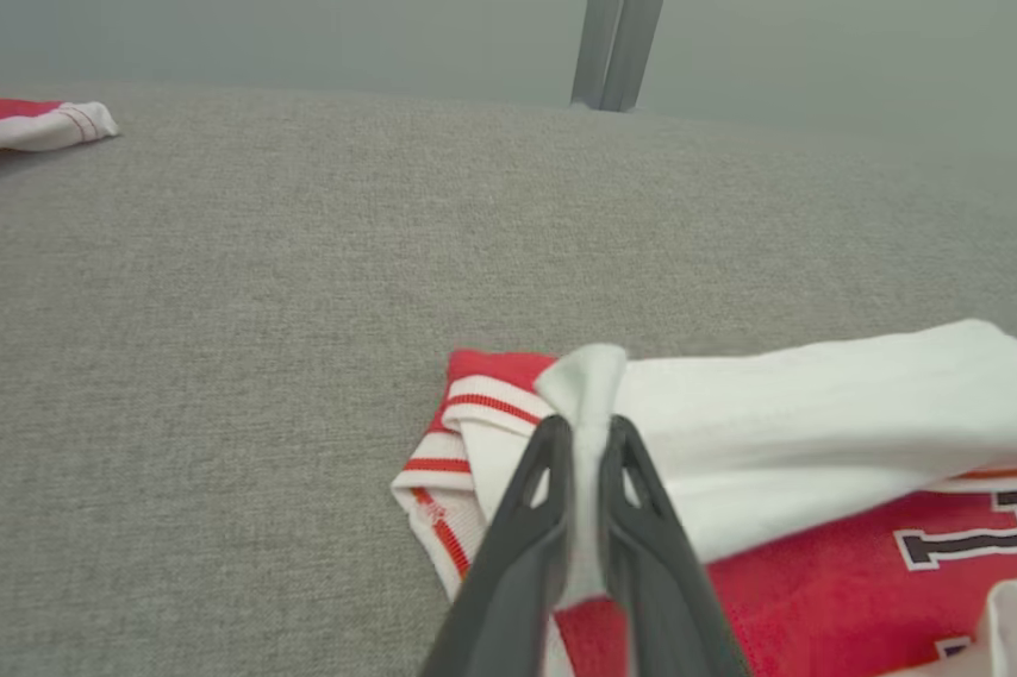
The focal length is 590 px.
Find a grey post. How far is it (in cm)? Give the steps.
Location: (615, 45)
Endpoints: (580, 43), (648, 54)
Apparent size = √((648 − 580)² + (54 − 43)²) = 69 px
True size ≈ 7.5 cm
Depth = focal length × true size ÷ apparent size = 590 × 7.5 ÷ 69 = 64.1 cm
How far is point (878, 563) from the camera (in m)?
0.17
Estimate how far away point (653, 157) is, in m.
0.31
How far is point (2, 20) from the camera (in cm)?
46.9
